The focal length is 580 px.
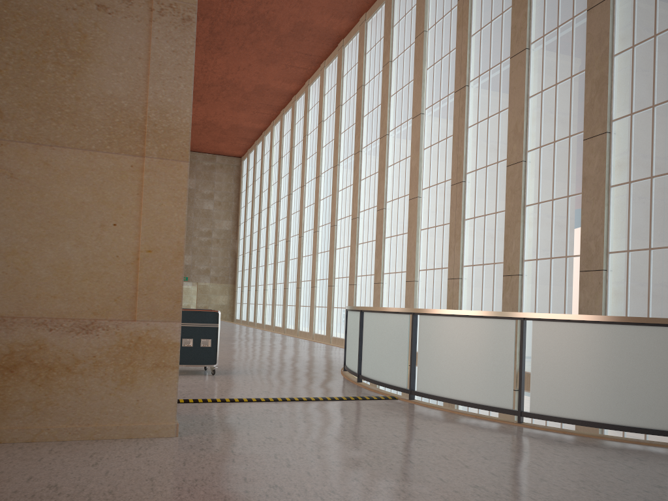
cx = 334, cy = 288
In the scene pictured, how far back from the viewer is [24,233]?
268 inches

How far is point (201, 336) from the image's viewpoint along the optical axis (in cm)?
1352

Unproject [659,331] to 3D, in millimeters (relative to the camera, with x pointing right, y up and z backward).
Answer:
(4569, -600, -8110)

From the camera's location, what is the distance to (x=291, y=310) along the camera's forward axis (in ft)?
136

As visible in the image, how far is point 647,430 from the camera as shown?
26.6 feet

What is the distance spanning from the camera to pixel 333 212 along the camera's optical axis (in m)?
33.6

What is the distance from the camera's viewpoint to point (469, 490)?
5634 millimetres

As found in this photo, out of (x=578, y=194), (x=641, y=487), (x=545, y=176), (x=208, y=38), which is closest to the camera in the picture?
(x=641, y=487)

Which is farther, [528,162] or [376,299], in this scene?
[376,299]

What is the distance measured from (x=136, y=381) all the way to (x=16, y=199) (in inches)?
102

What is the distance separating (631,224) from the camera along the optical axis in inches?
549

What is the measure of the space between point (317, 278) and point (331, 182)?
19.8 ft

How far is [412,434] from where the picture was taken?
808 centimetres

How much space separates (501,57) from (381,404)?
1389cm

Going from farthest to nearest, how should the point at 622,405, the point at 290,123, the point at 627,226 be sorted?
the point at 290,123
the point at 627,226
the point at 622,405

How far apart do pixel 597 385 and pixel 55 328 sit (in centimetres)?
741

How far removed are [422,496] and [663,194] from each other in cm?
1104

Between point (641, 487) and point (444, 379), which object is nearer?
point (641, 487)

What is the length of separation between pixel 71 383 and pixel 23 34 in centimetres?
419

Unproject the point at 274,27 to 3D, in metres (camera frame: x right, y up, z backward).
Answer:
(-3.33, 14.72, -32.51)

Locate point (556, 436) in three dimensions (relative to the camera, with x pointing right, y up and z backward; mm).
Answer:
(3215, -2138, -8354)

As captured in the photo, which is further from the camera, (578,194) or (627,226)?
(578,194)

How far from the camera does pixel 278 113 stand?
47.2m
